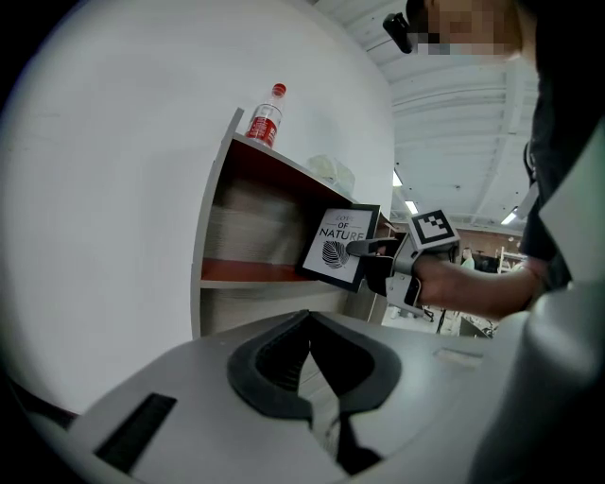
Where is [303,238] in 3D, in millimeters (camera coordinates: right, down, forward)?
(0, -8, 431)

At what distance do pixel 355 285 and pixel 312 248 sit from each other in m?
0.137

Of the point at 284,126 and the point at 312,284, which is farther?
the point at 284,126

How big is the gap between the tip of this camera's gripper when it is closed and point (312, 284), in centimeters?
19.3

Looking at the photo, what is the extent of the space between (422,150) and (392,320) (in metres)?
3.146

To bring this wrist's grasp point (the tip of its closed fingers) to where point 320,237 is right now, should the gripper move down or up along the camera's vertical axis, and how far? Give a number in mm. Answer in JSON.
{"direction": "up", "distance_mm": 62}

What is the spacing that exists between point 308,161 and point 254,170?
0.479 feet

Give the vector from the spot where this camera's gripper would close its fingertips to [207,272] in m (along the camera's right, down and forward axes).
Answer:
(-0.161, -0.003, 0.089)

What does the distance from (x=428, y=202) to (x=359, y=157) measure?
14.561 ft

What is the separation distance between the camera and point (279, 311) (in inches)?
16.08

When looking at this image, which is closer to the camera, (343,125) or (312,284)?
(312,284)

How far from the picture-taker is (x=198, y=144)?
22.7 cm

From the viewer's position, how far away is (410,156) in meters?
1.998

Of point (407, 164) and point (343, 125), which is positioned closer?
point (343, 125)

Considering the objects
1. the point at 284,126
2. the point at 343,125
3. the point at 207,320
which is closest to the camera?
the point at 207,320

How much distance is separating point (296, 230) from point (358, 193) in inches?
14.62

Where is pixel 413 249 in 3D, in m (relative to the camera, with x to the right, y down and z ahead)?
(0.152, 0.011, 0.169)

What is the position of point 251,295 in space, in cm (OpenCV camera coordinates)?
(-13.7, 14.3, 35.0)

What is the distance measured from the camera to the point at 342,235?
31.6cm

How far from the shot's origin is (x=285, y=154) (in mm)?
359

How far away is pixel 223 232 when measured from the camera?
0.290m

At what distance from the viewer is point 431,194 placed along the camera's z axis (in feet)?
9.427

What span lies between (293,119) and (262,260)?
423mm

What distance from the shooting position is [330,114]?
439 millimetres

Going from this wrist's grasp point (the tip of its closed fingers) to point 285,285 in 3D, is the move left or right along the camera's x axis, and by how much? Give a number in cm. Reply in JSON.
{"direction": "left", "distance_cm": 4.1}

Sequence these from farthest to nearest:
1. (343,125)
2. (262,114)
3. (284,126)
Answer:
(343,125)
(284,126)
(262,114)

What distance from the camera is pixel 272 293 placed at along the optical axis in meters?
0.387
